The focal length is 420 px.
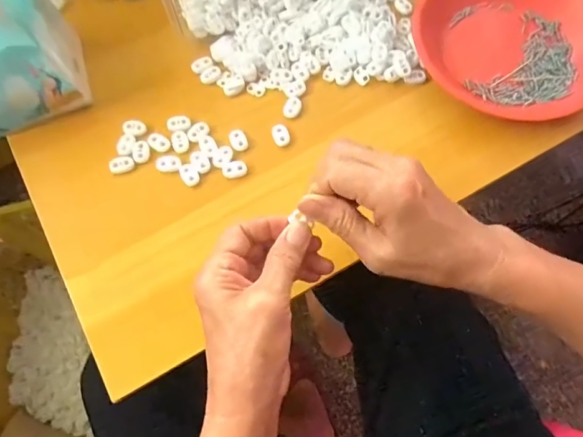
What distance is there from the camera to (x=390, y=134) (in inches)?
16.02

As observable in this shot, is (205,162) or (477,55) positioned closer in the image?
(205,162)

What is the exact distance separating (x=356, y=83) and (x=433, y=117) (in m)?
0.087

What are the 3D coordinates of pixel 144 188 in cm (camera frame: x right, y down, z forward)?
(-13.6, -2.7, 39.1)

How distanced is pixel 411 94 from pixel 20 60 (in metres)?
0.353

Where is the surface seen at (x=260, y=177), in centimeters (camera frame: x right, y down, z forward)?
(-2.9, -3.8, 39.4)

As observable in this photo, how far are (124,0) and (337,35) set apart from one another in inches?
9.50

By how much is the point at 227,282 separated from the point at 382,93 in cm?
26.0

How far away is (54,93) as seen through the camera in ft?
1.291

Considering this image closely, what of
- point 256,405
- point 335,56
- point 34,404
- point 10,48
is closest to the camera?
point 256,405

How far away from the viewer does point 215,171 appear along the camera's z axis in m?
0.397

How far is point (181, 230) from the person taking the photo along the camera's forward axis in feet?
1.258

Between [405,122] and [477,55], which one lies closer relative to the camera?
[405,122]

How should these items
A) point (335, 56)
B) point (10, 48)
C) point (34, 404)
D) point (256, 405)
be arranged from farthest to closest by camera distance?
point (34, 404), point (335, 56), point (10, 48), point (256, 405)

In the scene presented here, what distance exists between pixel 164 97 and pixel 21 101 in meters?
0.126

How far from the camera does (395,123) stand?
0.405m

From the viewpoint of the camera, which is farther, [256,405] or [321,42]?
[321,42]

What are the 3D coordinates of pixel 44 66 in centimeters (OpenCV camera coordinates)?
(-21.7, -13.3, 37.1)

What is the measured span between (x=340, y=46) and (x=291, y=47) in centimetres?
5.0

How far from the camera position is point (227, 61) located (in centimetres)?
43.3

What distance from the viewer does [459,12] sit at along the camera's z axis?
45.6 cm

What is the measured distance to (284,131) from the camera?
40.8 centimetres

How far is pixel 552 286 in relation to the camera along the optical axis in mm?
267
